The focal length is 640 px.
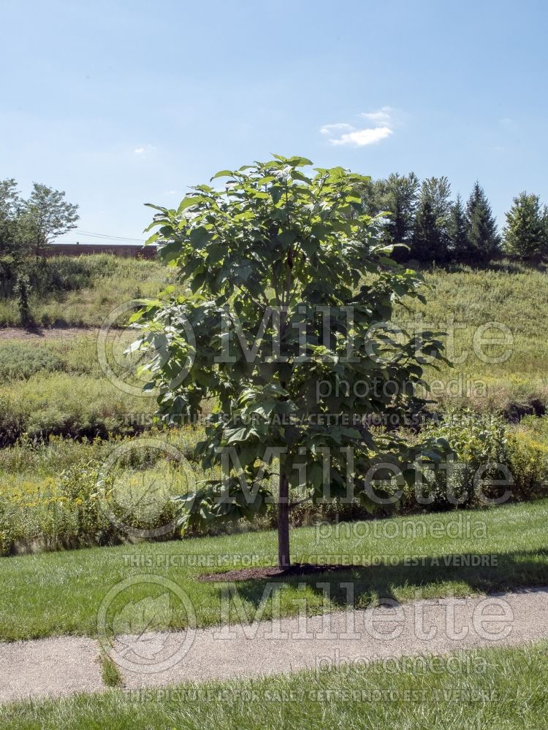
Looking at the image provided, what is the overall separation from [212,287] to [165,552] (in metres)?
3.72

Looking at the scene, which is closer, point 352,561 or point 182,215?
point 182,215

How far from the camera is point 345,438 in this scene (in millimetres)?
5512

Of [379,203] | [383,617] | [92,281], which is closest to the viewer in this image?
[383,617]

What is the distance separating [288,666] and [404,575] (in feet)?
6.82

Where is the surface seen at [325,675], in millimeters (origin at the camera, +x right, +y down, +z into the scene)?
(299, 1803, 3699)

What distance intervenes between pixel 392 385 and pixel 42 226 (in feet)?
113

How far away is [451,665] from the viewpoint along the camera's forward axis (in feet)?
12.1

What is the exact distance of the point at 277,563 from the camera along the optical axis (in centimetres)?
666

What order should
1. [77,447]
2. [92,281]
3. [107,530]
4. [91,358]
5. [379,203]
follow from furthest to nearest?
1. [379,203]
2. [92,281]
3. [91,358]
4. [77,447]
5. [107,530]

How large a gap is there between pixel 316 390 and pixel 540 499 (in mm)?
7012

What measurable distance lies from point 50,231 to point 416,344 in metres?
35.4

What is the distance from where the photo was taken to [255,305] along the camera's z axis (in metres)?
6.02

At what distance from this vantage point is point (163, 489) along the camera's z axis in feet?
31.9

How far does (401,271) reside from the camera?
231 inches

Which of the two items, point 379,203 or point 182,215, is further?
point 379,203

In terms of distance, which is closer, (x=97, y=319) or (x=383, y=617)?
(x=383, y=617)

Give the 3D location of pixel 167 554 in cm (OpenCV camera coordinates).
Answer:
(-124, 221, 745)

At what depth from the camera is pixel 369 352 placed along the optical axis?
16.0ft

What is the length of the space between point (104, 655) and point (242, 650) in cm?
94

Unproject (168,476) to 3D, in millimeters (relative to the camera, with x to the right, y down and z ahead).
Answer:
(-1734, 1830, 10477)

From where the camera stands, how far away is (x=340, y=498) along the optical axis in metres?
5.55

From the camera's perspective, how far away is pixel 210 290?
5637 mm
